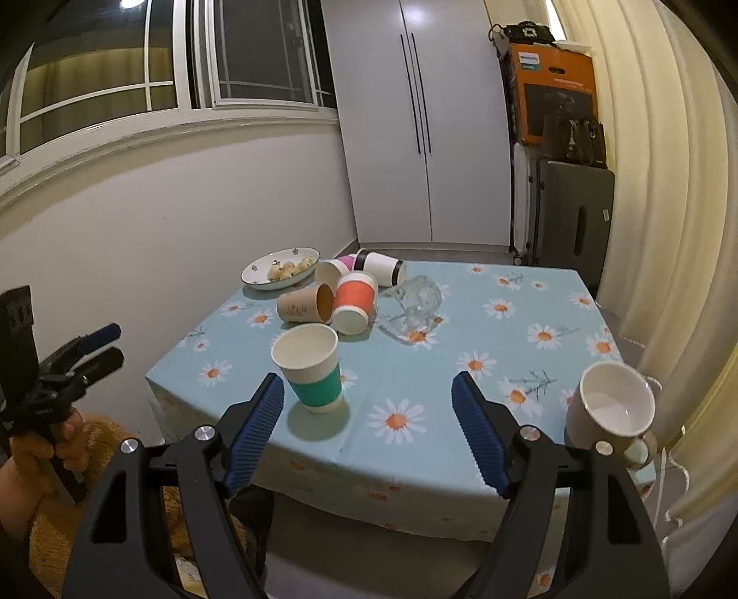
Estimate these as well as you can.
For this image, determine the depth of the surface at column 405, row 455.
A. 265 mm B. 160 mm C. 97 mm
A.
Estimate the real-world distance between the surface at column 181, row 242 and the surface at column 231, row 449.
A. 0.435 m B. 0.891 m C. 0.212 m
B.
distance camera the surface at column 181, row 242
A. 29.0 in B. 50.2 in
A.
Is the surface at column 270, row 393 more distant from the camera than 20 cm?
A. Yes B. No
B.
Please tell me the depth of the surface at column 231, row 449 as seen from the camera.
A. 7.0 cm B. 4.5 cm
A.
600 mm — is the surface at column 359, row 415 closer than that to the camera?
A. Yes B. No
A.
